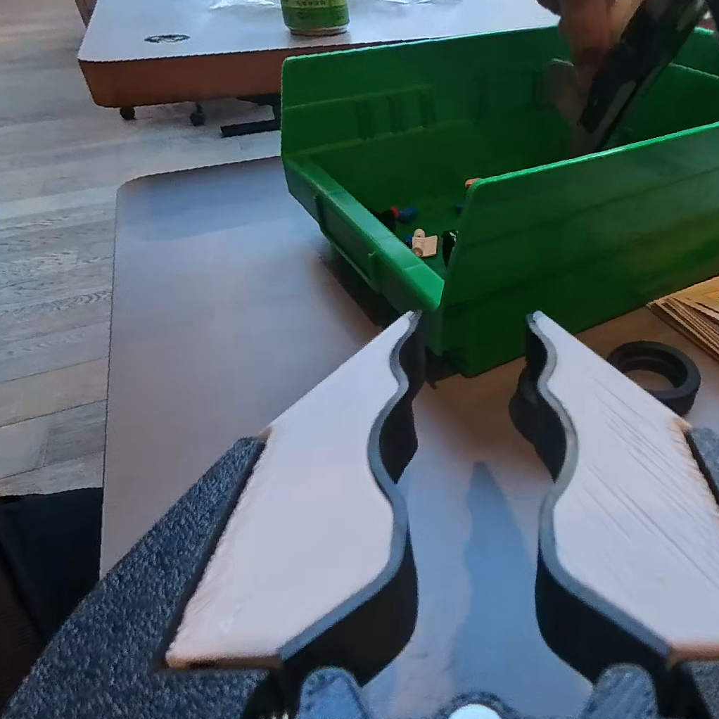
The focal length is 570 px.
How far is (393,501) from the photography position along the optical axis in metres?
0.082

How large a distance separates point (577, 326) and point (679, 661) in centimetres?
24.3

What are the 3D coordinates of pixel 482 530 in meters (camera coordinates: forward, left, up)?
(0.206, -0.047, -0.065)

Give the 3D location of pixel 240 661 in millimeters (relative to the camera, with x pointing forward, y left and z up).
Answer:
(65, 12, -33)

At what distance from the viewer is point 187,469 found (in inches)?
9.99

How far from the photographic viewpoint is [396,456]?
0.349 ft

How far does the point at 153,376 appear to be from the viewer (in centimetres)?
30.6

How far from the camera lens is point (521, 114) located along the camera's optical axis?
1.360ft

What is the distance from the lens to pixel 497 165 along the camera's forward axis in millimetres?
428

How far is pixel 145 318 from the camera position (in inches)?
13.71

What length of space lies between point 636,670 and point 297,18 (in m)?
0.577

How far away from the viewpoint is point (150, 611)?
0.072m

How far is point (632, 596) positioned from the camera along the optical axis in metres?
0.062

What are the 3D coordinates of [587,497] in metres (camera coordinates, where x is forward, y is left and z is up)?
(0.076, -0.033, -0.020)

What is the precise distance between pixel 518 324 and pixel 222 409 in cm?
14.2
